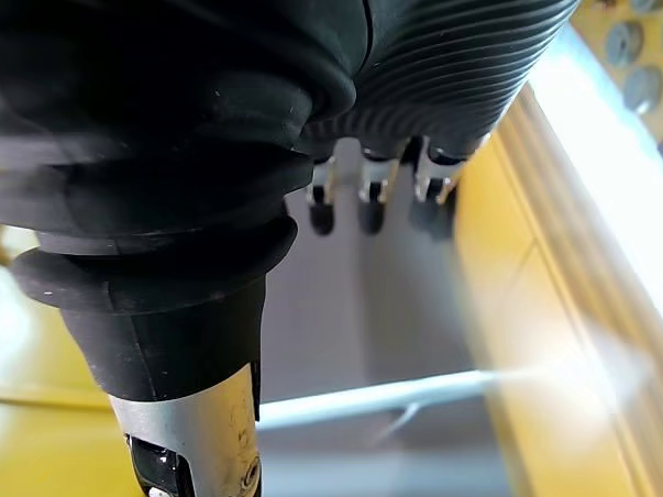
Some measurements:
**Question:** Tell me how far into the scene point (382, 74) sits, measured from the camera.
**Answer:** about 7.9 cm

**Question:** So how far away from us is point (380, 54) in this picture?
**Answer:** about 7.2 cm

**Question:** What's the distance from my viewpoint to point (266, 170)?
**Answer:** about 6.5 cm

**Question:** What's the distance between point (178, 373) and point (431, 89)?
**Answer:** about 9.2 cm

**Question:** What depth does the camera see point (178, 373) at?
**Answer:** about 7.6 cm

